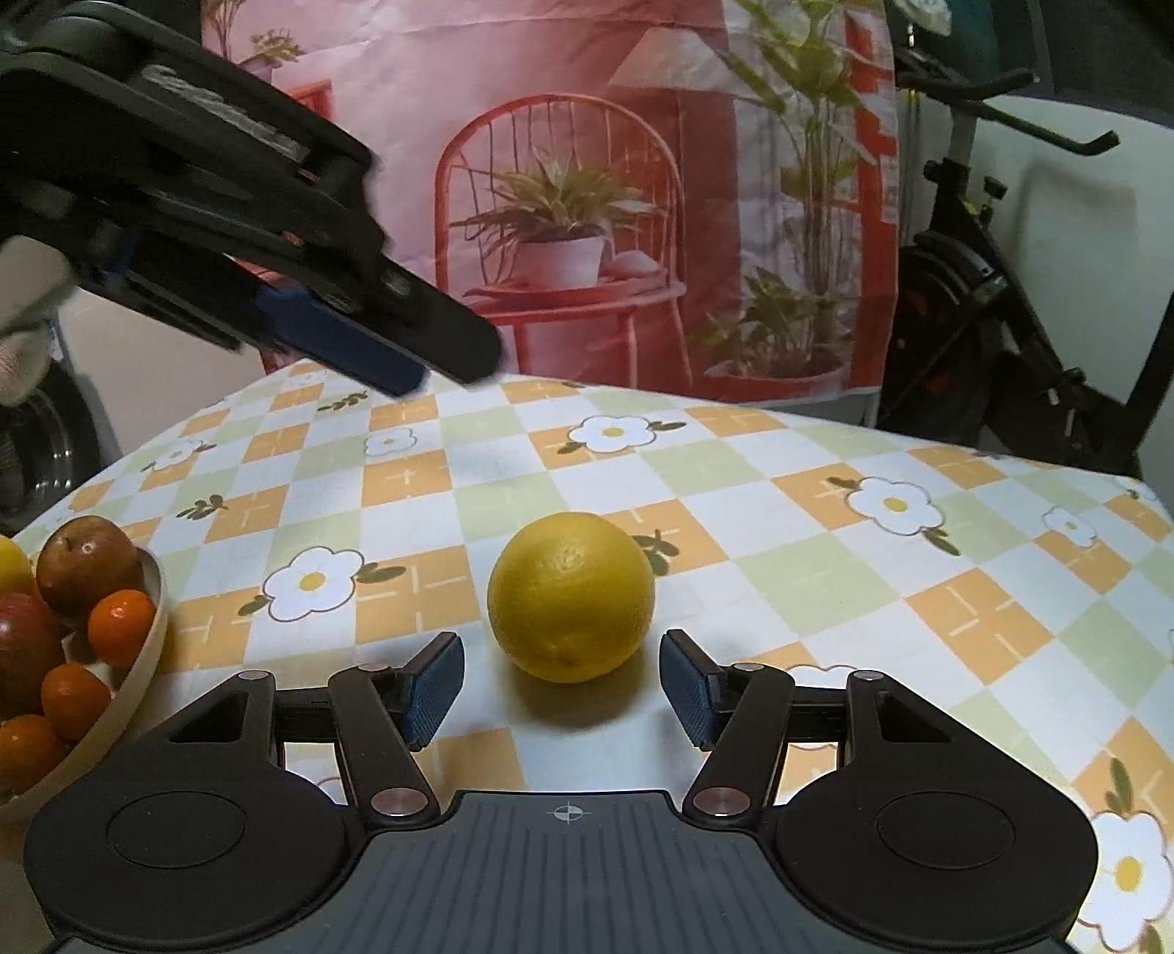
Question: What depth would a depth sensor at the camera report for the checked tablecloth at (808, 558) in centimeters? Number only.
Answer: 22.8

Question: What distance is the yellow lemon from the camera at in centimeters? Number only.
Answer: 15.9

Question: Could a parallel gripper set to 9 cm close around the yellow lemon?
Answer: Yes

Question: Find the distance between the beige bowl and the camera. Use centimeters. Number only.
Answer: 17.4

